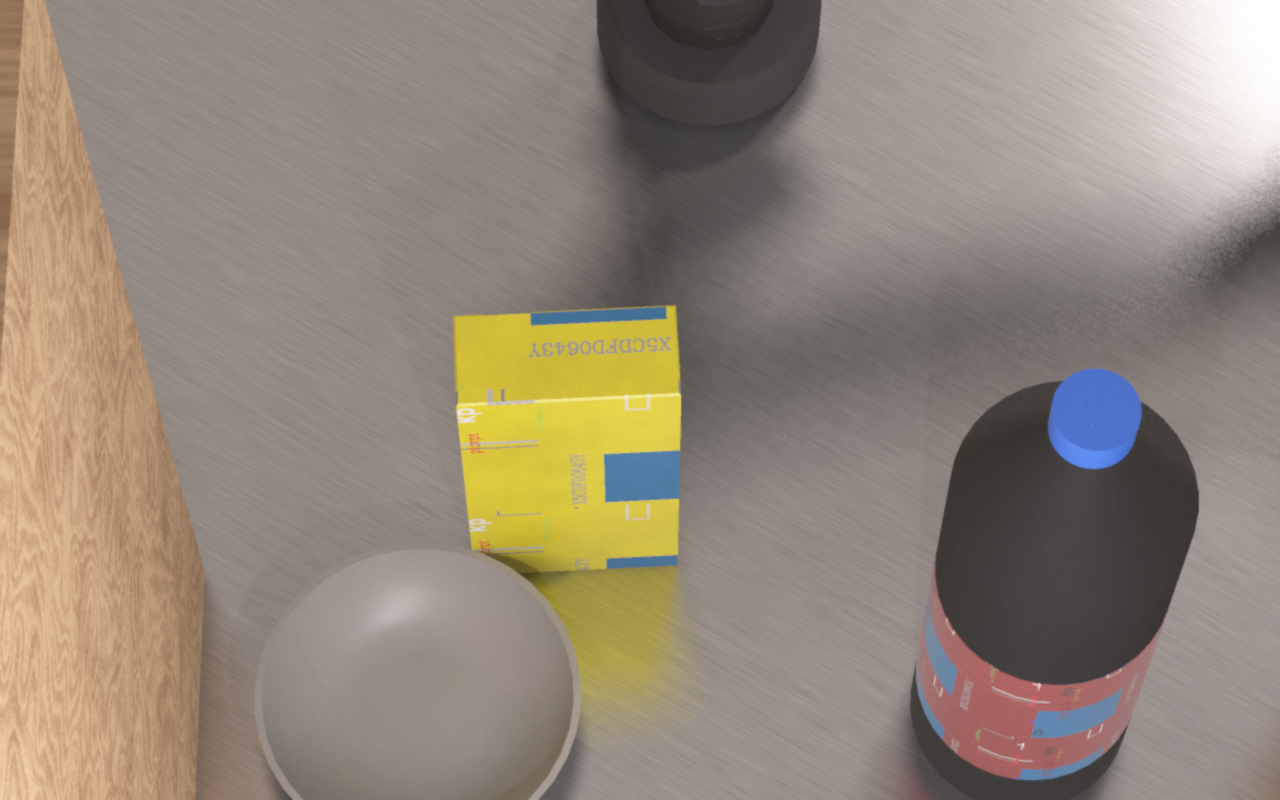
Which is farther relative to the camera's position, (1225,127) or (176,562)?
(1225,127)

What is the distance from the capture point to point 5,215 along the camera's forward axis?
1.169 meters

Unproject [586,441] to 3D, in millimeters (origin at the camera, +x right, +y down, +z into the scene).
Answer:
(-20, 16, 1559)

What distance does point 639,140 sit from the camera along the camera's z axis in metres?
1.764

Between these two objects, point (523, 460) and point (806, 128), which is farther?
point (806, 128)

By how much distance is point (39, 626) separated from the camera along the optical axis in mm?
1224

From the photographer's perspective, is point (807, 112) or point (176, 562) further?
point (807, 112)

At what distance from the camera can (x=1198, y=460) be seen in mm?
1707

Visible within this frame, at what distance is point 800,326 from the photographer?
1.730 metres

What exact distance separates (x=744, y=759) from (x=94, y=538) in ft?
1.286

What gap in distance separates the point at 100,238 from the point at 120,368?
0.067m

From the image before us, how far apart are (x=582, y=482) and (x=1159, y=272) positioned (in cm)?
29.3

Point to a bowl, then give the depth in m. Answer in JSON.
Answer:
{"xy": [418, 681], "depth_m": 1.665}

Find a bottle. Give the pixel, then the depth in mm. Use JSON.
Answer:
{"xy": [1050, 587], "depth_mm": 1428}

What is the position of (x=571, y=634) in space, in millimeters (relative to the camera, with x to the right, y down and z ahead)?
(-28, 95, 1677)

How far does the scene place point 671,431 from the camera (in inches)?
61.20

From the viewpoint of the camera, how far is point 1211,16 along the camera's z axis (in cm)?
178.7

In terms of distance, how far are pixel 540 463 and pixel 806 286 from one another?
206mm

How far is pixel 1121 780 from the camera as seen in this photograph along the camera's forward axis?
65.08 inches
